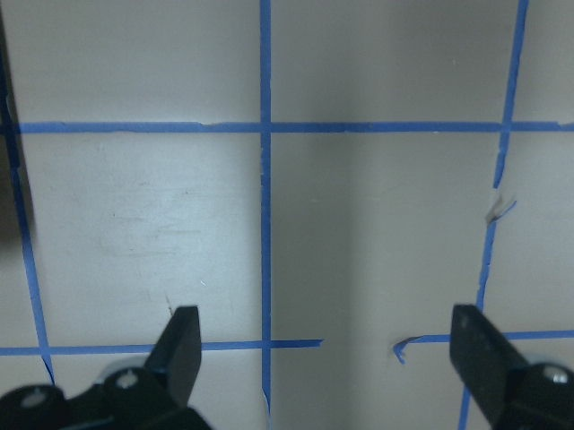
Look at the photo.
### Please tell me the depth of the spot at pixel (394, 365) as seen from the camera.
Approximately 18.9 inches

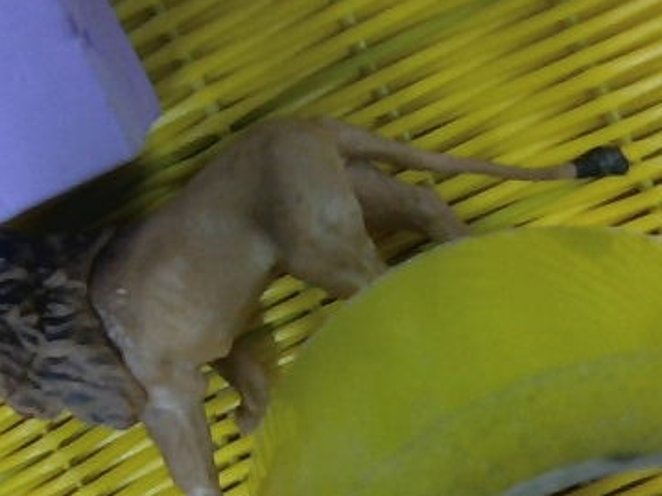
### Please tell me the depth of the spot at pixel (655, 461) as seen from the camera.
Approximately 4.3 inches

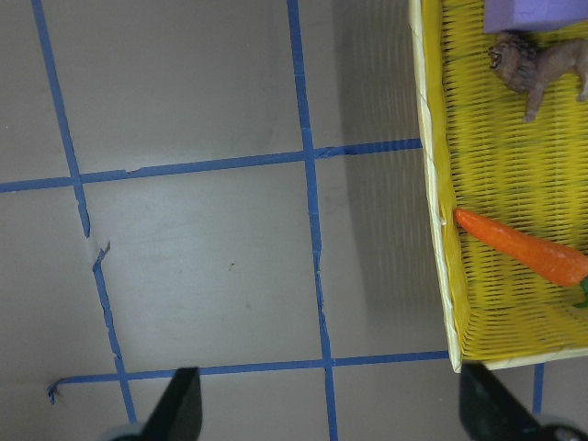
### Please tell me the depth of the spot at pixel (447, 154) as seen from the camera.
Approximately 15.9 inches

